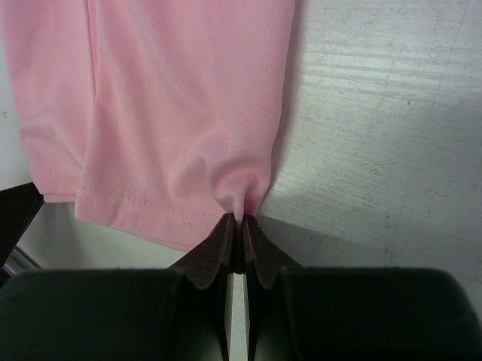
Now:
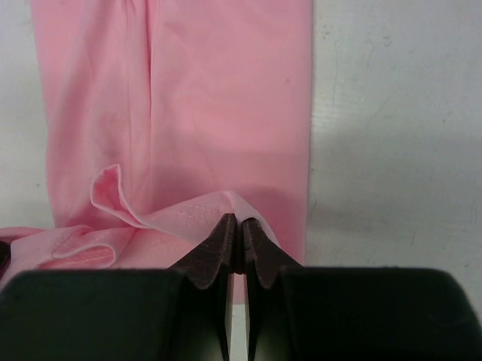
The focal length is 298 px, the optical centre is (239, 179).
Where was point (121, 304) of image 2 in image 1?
on the gripper
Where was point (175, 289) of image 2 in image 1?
on the gripper
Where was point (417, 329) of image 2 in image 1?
on the gripper
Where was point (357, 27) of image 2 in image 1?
out of view
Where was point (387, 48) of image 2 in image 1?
out of view
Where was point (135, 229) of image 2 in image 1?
out of view
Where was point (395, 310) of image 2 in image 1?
on the gripper
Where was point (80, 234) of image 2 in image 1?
out of view
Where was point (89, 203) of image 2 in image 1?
out of view
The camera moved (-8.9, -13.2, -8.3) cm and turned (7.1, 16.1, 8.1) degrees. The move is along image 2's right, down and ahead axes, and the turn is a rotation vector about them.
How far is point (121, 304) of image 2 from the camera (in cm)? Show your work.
Match in image 1: it moves with the camera, so can't triangulate
Estimated depth ≈ 3.1 cm
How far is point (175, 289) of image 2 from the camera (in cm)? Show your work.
Match in image 1: it moves with the camera, so can't triangulate
Estimated depth ≈ 3.9 cm
